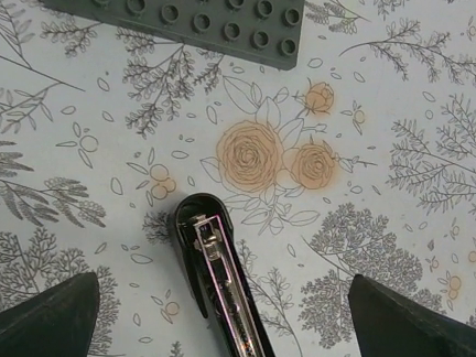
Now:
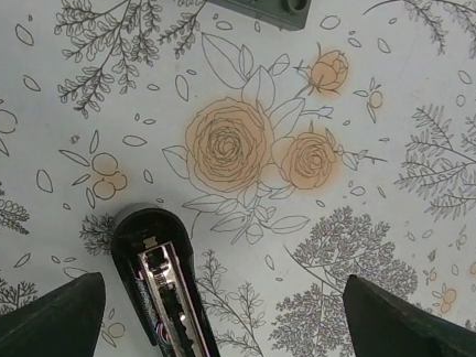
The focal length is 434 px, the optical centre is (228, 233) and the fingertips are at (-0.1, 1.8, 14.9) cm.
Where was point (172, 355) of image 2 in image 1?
[223, 324]
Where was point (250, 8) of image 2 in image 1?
[256, 55]
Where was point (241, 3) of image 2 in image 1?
[249, 52]
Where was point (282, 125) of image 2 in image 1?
[288, 139]
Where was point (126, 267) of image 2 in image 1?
[180, 247]
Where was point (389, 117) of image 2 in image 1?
[372, 130]
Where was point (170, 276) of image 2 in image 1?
[217, 248]
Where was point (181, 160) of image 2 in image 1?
[214, 168]
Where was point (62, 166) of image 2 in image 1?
[128, 175]
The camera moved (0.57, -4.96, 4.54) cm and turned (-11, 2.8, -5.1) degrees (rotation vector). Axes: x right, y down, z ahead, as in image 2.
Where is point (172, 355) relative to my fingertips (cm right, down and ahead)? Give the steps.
Same point in image 1: (223, 324)
Lens distortion: small
With the camera's turn undone = (223, 324) rotated by (11, -2.8, 5.1) degrees = (198, 238)
Parallax in y = 238 - 355 = -117 px
Pixels from centre = 238 - 233 = 5 px
Depth = (focal length · move down - pixels from centre · move ahead) / parallax = (434 · (-4.96) - 5 · 4.54) / (-117) = (-2152.64 - 22.7) / (-117) = -2175.34 / (-117) = 18.6 cm
Right of the camera = (x - centre x) · depth / focal length = (172 - 228) · 18.6 / 434 = -2.4 cm
Down from the camera = (y - centre y) · depth / focal length = (355 - 233) · 18.6 / 434 = 5.2 cm
From the fingertips = (right, down, depth) - fingertips = (-2.4, 5.2, 18.6) - (-0.1, 1.8, 14.9) = (-2.3, 3.4, 3.7) cm
If I closed now, would that point be between the fingertips? no
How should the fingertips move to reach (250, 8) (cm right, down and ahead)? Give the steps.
Same point in image 1: (256, 55)
Lens distortion: small
With the camera's turn undone = (256, 55) rotated by (11, -2.8, 5.1) degrees = (258, -49)
Parallax in y = -49 - 8 = -57 px
Pixels from centre = -49 - 233 = -282 px
Depth = (focal length · move down - pixels from centre · move ahead) / parallax = (434 · (-4.96) - (-282) · 4.54) / (-57) = (-2152.64 - (-1280.28)) / (-57) = -872.36 / (-57) = 15.3 cm
Right of the camera = (x - centre x) · depth / focal length = (250 - 228) · 15.3 / 434 = 0.8 cm
Down from the camera = (y - centre y) · depth / focal length = (8 - 233) · 15.3 / 434 = -7.9 cm
From the fingertips = (right, down, depth) - fingertips = (0.8, -7.9, 15.3) - (-0.1, 1.8, 14.9) = (0.9, -9.7, 0.4) cm
If I closed now, would that point be between the fingertips? no
